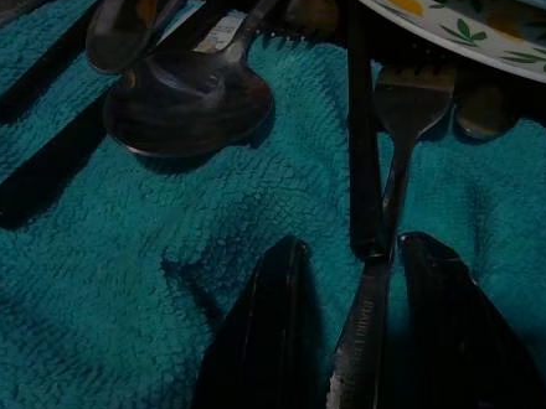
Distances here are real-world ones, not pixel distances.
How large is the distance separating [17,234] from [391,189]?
88 mm

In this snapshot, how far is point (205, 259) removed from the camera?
0.109 meters

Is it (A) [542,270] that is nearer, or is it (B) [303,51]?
(A) [542,270]

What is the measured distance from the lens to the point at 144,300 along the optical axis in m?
0.103

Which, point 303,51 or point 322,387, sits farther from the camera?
point 303,51

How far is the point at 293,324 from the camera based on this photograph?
3.38 inches

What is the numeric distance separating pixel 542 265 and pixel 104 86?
0.131 m

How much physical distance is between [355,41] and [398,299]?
0.095 meters

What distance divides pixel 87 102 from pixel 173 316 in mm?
82

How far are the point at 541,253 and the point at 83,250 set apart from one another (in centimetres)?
10.6

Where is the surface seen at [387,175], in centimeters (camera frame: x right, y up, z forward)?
(3.0, 0.8, 12.8)

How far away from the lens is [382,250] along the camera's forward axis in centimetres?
11.1

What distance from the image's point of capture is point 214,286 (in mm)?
107

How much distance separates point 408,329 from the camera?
0.098 m

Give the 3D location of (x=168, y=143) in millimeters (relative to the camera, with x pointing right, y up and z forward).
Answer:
(-26, 16, 129)

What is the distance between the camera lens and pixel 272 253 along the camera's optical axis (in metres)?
0.105

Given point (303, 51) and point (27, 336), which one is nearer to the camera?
point (27, 336)

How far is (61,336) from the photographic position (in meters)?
0.102

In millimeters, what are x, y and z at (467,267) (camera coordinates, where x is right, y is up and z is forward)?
(40, -13, 101)

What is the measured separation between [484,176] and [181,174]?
0.078 meters

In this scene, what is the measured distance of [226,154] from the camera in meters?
0.130
